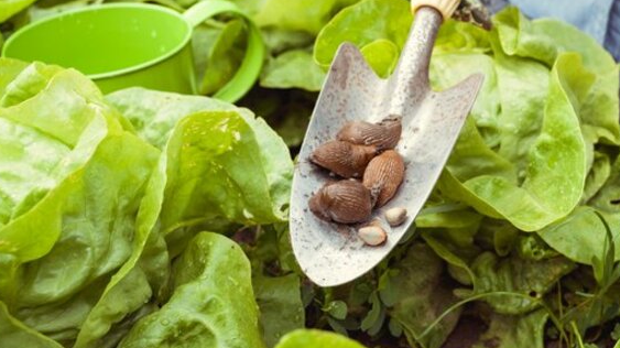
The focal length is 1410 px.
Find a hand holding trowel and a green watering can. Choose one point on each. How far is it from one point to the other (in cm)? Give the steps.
Hand holding trowel: at (382, 102), depth ≈ 79.9 cm
Green watering can: at (134, 46), depth ≈ 91.7 cm
Offset in the image plane ≈ 15.5 cm
Depth offset = 91.7 - 79.9 = 11.8 cm
Total distance = sqrt(offset in the image plane^2 + depth offset^2) = sqrt(15.5^2 + 11.8^2) = 19.5 cm
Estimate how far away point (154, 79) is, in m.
0.826
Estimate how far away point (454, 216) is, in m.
0.785
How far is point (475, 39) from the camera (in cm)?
88.7
